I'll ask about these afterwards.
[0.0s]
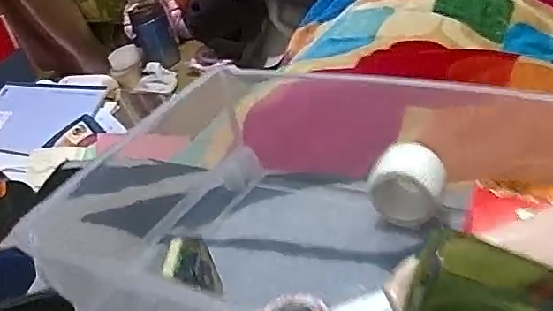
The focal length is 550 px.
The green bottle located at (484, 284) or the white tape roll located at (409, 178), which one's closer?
The green bottle, by the look of it.
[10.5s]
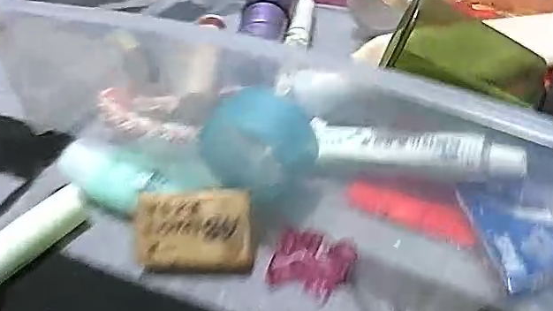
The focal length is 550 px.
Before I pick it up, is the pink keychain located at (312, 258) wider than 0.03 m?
No
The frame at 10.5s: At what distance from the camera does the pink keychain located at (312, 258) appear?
0.17 m or so.
